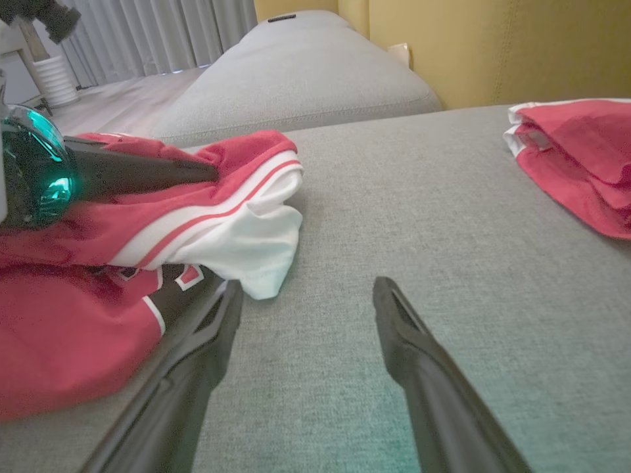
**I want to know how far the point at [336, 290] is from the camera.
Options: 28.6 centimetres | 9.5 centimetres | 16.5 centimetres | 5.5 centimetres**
16.5 centimetres

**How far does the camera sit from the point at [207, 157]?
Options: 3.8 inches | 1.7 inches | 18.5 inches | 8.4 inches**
8.4 inches

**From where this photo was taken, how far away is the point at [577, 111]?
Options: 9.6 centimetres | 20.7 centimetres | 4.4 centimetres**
20.7 centimetres

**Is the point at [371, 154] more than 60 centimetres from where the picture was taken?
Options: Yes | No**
No

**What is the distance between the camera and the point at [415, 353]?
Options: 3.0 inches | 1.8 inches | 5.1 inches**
3.0 inches

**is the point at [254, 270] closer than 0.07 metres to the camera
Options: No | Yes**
No

